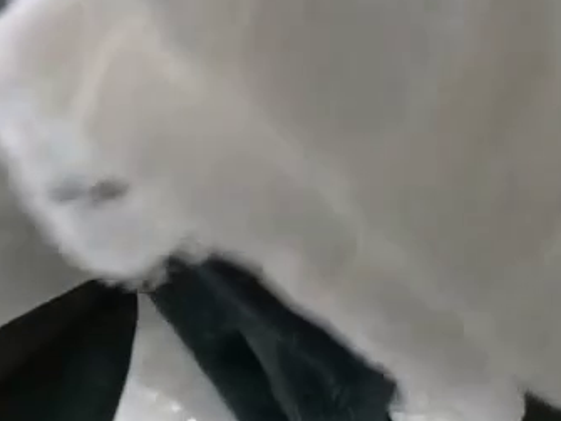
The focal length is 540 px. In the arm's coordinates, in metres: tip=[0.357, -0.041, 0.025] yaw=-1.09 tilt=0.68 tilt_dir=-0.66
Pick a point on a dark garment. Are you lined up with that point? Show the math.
Dark garment: pixel (307, 396)
Spot straight below the gripper: (294, 289)
Gap right in the picture: about 0.006 m
Gap up in the picture: about -0.026 m
Picture right, in the arm's axes = (cos(yaw), sin(yaw)) = (cos(-1.09), sin(-1.09)) = (0.462, -0.887)
Picture up, in the arm's axes = (-sin(yaw), cos(yaw)) = (0.887, 0.462)
Move = gap right * picture right + gap up * picture up = 0.006 * (0.462, -0.887) + (-0.026) * (0.887, 0.462) = (-0.020, -0.017) m
Goal = tip + move = (0.357, -0.041) + (-0.020, -0.017) = (0.337, -0.058) m
Length of the move = sqrt((-0.020)^2 + (-0.017)^2) = 0.026 m
Lined up (within 0.02 m)? 0.026 >= 0.02, so no
